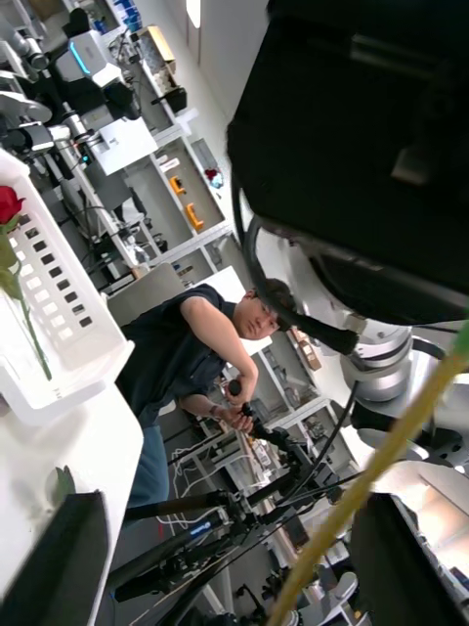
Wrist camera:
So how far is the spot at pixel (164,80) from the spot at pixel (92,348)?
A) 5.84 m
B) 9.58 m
A)
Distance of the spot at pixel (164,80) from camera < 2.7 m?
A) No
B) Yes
A)
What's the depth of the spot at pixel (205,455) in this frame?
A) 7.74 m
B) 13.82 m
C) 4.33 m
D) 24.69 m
C)
